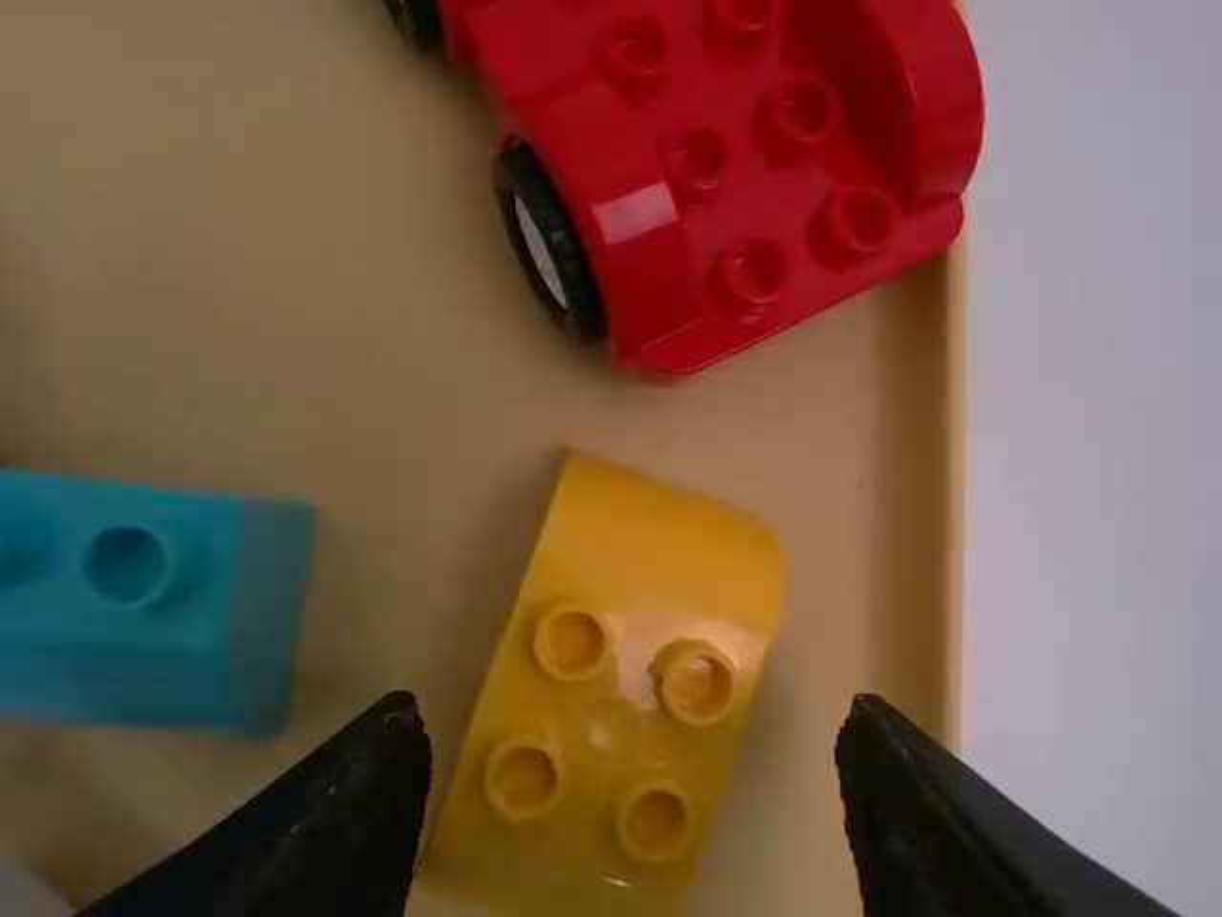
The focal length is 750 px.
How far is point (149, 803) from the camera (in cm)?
10.0
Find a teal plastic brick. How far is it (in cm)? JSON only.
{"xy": [161, 602], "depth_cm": 7.6}
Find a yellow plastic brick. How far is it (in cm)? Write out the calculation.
Location: (611, 719)
Opposite edges: (490, 666), (734, 755)
Apparent size = sqrt((734 - 490)**2 + (755 - 666)**2) = 260 px
True size ~ 3.2 cm
Depth = focal length * true size / apparent size = 750 * 3.2 / 260 = 9.2 cm
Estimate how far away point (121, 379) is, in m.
0.11
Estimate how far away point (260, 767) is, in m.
0.10
